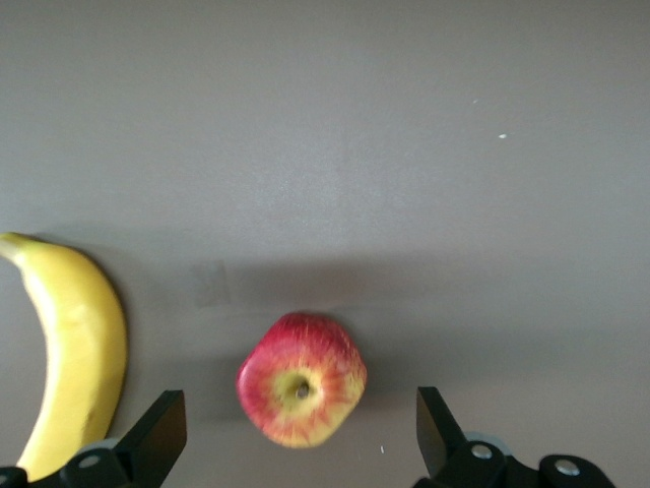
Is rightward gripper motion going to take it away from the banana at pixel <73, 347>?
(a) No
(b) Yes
(b)
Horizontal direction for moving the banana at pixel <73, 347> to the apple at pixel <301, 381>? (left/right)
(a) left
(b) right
(b)
